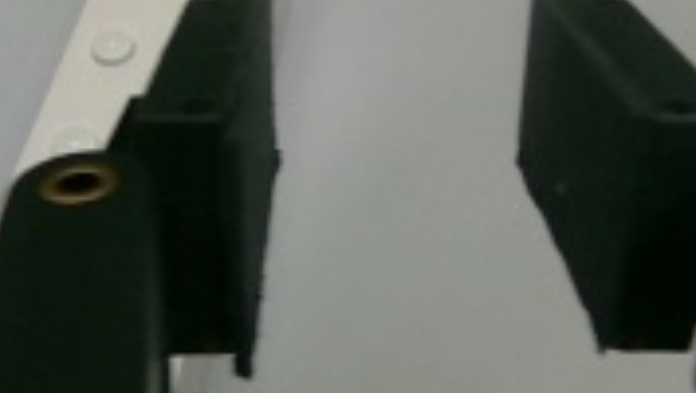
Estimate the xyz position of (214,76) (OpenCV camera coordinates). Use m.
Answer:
(-0.014, -0.012, 0.085)

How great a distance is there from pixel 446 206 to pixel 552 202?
204mm

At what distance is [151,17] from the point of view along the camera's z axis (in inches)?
12.01

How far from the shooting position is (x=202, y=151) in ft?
0.259

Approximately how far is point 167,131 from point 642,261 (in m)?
0.046

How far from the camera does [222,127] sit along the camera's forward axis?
79 millimetres

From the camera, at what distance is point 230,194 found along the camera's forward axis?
0.081 metres

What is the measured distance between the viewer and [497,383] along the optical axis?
10.59 inches

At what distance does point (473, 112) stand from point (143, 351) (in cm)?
27.5

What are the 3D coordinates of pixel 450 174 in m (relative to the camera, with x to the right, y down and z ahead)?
(0.037, -0.008, 0.309)

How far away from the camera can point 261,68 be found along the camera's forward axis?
0.322ft

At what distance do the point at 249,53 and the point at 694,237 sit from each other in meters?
0.049

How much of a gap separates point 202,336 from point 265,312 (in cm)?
19.5

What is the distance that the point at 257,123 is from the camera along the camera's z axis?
0.094 meters

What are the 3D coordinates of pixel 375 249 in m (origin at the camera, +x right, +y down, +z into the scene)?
(0.009, 0.017, 0.293)

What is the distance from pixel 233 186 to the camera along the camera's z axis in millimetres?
81

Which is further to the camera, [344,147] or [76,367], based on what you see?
[344,147]

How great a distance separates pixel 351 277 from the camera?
11.32 inches
